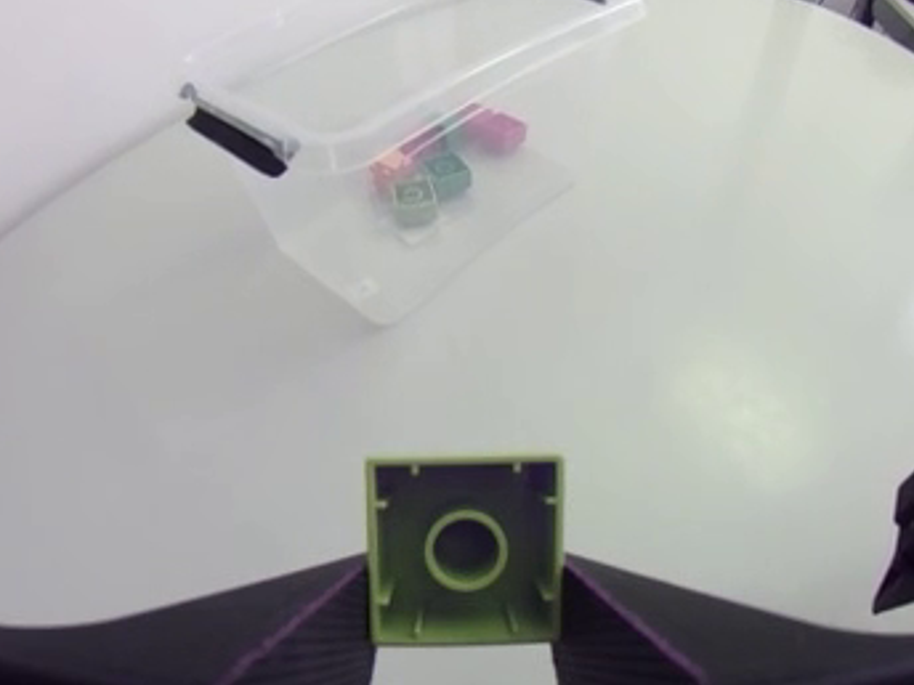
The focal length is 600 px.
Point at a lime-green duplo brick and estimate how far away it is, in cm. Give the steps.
Location: (463, 513)
Edges: (367, 550), (561, 550)
Size in the image = 561 - 367 = 194 px
Real size ≈ 3.3 cm
Depth = focal length * real size / size in the image = 600 * 3.3 / 194 = 10.2 cm
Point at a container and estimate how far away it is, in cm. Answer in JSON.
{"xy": [344, 94], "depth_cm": 41.8}
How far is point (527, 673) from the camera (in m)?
0.301
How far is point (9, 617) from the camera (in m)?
0.314
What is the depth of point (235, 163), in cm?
33.5
